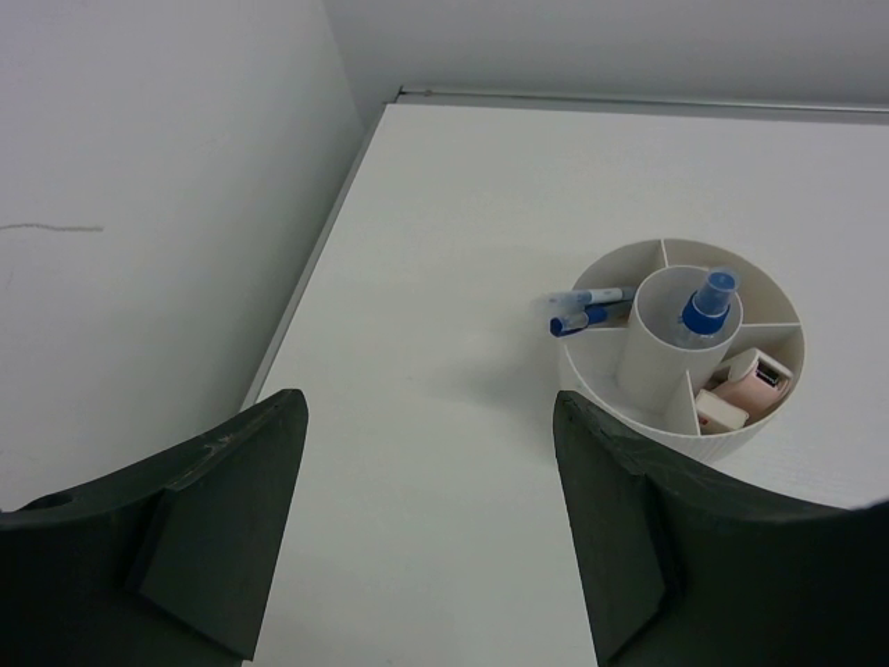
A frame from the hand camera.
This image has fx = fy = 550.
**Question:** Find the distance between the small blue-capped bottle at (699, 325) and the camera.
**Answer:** Roughly 30.8 cm.

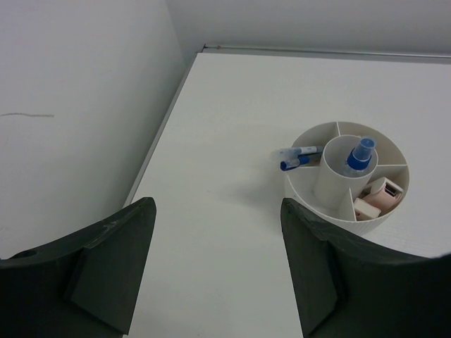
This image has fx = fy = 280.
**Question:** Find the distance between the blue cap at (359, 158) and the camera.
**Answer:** Roughly 30.0 cm.

